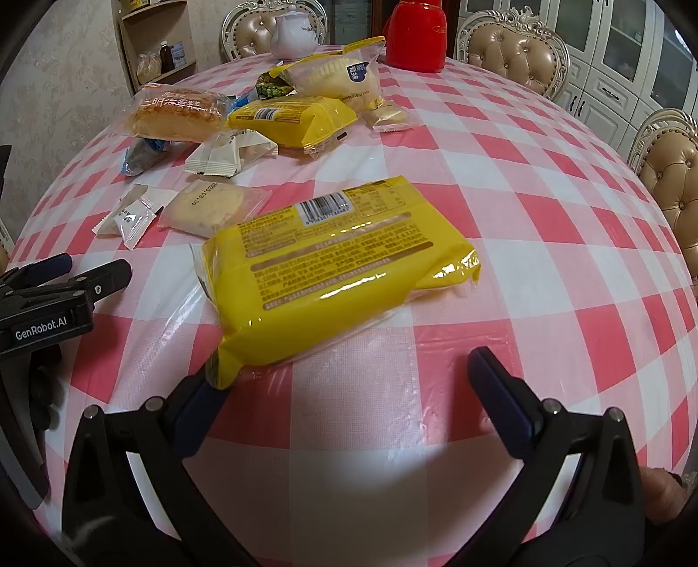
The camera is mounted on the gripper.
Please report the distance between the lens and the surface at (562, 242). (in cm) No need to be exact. 16 centimeters
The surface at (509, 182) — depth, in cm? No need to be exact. 20 centimeters
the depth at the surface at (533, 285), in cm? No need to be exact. 14 centimeters
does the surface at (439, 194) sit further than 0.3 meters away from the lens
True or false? false
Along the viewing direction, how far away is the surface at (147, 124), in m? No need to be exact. 0.16 meters
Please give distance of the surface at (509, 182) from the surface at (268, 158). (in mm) 214 millimeters
